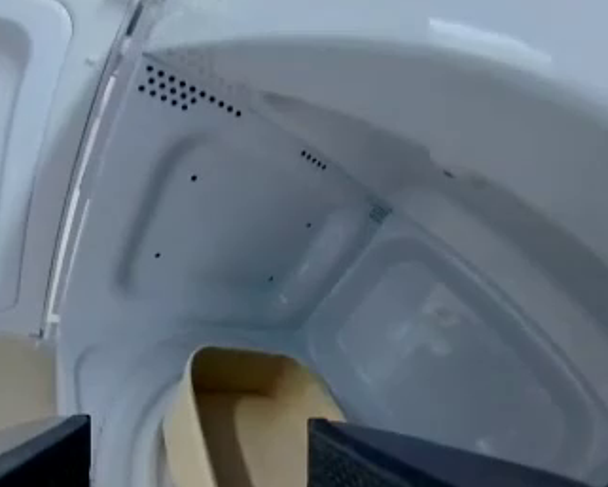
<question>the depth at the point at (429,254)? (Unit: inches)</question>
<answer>10.9 inches.</answer>
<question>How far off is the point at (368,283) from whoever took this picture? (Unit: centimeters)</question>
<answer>30.2 centimeters.</answer>
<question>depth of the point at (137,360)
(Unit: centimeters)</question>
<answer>15.6 centimeters.</answer>
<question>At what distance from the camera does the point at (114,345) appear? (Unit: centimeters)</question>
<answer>15.4 centimeters.</answer>
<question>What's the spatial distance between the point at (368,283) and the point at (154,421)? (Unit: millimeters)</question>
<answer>234 millimeters.</answer>
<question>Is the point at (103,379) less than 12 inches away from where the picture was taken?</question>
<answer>Yes.</answer>
